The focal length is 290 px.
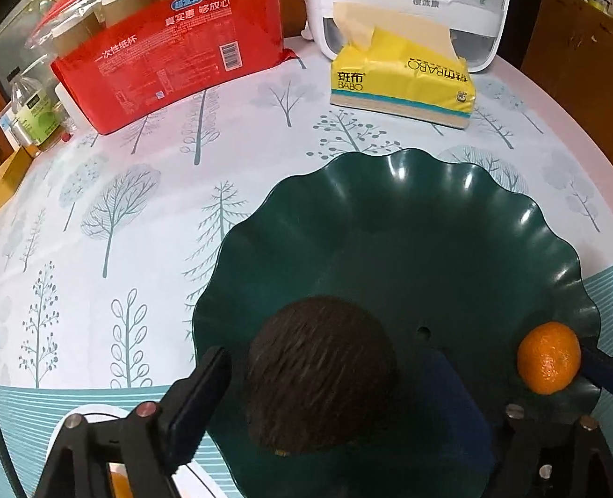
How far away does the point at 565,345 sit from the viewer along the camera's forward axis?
0.094 meters

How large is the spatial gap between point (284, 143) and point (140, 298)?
0.546ft

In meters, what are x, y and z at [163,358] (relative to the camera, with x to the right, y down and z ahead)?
(-0.089, 0.065, 0.152)

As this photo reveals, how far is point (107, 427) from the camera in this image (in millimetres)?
61

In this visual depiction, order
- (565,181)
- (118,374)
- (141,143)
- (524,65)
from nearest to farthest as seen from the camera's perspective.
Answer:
(118,374), (565,181), (141,143), (524,65)

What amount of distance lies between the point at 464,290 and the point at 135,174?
29.6 centimetres

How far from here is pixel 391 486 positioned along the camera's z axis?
0.325 feet

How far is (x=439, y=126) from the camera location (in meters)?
0.235

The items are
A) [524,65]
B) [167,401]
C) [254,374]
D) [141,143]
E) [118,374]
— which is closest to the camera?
[167,401]

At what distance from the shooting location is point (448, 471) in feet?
0.326

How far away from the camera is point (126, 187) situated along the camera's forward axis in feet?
0.774

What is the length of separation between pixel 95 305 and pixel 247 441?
6.27 inches

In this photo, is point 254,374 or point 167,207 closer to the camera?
point 254,374

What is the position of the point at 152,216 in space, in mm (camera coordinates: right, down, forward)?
(-126, -28, 211)

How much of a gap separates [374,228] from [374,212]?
11 millimetres

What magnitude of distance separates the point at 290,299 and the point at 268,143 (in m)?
0.146

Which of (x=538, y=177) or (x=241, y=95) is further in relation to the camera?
(x=241, y=95)

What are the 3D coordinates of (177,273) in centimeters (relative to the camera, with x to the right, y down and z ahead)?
(-8.8, 1.5, 18.1)

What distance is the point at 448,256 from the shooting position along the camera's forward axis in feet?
0.523

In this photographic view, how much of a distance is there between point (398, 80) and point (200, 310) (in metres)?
0.236

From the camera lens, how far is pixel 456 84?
195 mm

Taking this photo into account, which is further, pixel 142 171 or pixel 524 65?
pixel 524 65

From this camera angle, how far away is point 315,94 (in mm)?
276
